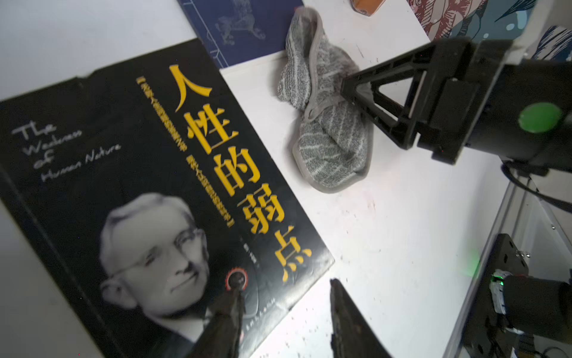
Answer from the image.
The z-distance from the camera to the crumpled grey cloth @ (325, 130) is 21.1cm.
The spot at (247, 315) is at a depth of 14.1cm.
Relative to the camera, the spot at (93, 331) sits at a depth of 11.1cm.
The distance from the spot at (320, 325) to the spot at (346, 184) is 12.3cm.
